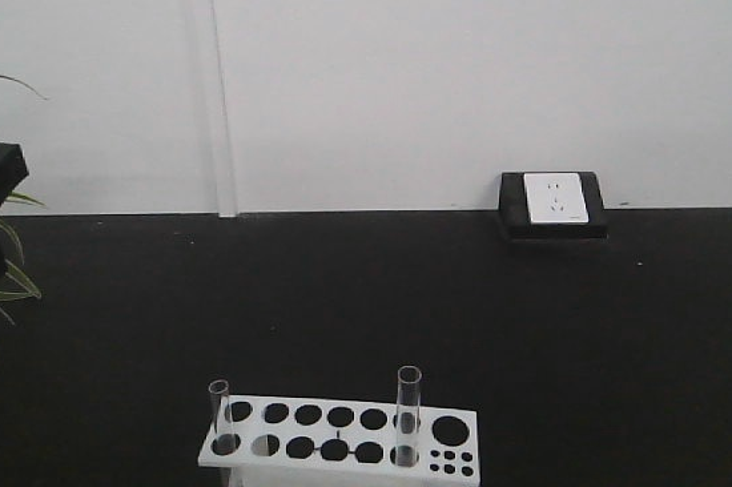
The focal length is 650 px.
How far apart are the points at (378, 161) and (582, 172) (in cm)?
31.7
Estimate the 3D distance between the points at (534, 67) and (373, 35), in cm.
24.0
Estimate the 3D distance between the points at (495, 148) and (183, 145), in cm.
48.1
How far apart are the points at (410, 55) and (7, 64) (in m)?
0.581
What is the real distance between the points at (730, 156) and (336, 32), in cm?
64.2
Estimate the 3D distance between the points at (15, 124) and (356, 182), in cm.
52.1
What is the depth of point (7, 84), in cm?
95.6
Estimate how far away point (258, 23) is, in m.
0.926
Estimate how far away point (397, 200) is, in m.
1.051
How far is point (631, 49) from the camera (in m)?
0.959
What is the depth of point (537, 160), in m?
1.021
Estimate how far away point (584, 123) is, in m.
1.001
